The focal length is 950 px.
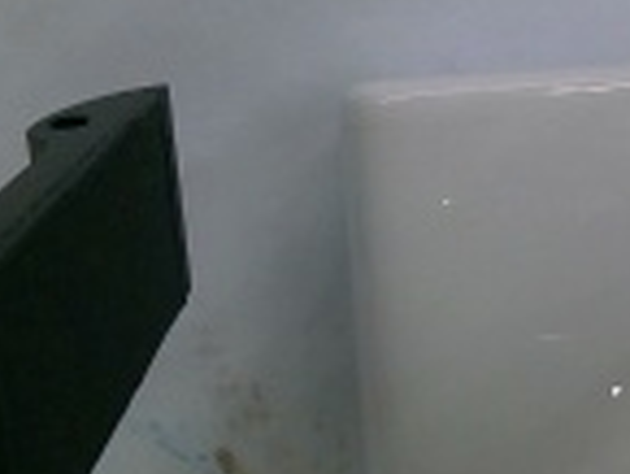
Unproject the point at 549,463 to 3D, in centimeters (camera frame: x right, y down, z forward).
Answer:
(2.3, 2.2, 9.2)

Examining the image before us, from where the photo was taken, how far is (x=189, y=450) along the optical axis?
0.127 m

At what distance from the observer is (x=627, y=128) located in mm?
87

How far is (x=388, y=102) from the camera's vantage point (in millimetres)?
90

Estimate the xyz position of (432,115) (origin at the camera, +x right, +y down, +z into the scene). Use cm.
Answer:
(1.1, -1.2, 9.0)

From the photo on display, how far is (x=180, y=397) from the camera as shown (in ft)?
0.414

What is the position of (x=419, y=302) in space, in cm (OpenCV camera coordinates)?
(1.0, 0.6, 9.3)

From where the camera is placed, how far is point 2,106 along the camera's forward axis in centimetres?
12.5

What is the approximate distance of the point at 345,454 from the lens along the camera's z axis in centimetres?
12.4

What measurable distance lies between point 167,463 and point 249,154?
41 millimetres

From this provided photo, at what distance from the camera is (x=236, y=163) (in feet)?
0.396

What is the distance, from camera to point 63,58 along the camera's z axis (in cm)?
12.2

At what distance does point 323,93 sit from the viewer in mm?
118
